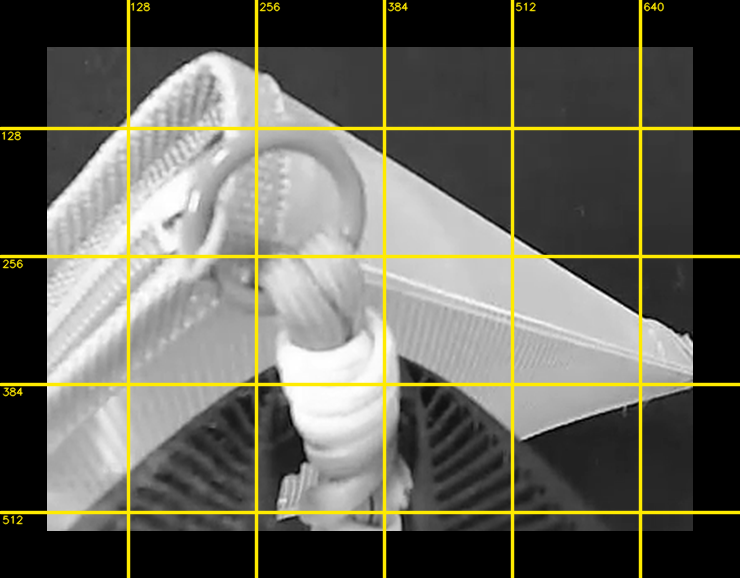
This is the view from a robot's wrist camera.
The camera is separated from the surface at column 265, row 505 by ten centimetres.
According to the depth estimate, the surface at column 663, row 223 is thirty-two centimetres from the camera.
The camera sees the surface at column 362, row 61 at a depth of thirty-two centimetres.
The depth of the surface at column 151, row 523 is nine centimetres.
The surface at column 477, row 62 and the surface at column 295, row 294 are twenty-five centimetres apart.
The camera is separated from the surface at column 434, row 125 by thirty-two centimetres.
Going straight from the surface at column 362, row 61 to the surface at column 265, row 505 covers twenty-five centimetres.
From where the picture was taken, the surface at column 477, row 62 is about thirty-two centimetres away.
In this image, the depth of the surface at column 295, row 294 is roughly ten centimetres.
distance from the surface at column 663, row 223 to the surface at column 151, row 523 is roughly twenty-eight centimetres
